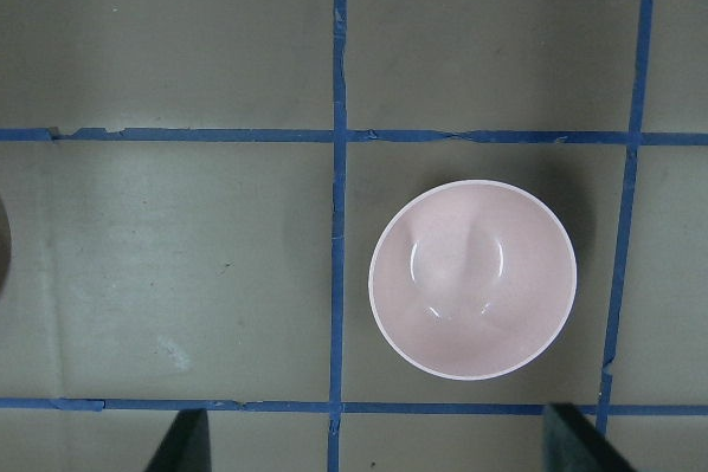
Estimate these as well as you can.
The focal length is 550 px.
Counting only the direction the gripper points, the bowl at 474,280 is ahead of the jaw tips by 298 millimeters.
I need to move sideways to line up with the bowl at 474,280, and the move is 106 millimeters right.
